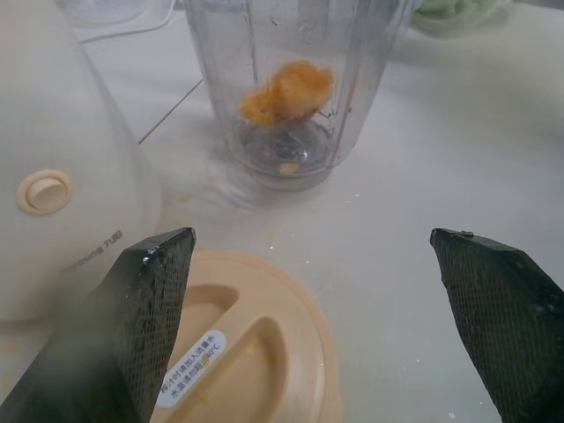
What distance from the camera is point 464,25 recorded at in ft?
1.349

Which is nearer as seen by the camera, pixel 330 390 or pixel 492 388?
pixel 492 388

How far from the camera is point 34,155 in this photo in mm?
144

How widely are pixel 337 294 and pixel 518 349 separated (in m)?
0.140

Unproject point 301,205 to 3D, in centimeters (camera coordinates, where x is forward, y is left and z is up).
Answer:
(25.0, -1.6, 0.4)

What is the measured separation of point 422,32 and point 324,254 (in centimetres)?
36.1

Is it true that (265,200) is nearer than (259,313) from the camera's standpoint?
No

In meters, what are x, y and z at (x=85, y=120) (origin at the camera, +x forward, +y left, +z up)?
(0.159, 0.090, 0.043)

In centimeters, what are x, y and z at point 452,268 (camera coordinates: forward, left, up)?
(8.8, -4.5, -1.5)

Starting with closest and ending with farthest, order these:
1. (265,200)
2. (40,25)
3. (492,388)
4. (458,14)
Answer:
(492,388), (40,25), (265,200), (458,14)

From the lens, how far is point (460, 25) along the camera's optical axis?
1.352 ft

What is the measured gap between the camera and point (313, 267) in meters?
0.216

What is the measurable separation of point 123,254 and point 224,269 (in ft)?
0.412

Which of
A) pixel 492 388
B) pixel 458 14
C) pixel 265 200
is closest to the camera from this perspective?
pixel 492 388

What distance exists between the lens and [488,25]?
0.435 metres

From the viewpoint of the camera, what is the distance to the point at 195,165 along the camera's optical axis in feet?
0.903

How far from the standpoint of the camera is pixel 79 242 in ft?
0.579

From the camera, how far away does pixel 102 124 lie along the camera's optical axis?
0.560ft

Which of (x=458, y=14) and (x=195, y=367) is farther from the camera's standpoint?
(x=458, y=14)

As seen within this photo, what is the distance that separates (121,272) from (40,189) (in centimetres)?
11.4

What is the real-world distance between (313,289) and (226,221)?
7.8 cm

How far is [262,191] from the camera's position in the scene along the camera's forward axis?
0.258 m

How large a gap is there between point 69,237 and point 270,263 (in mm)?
107
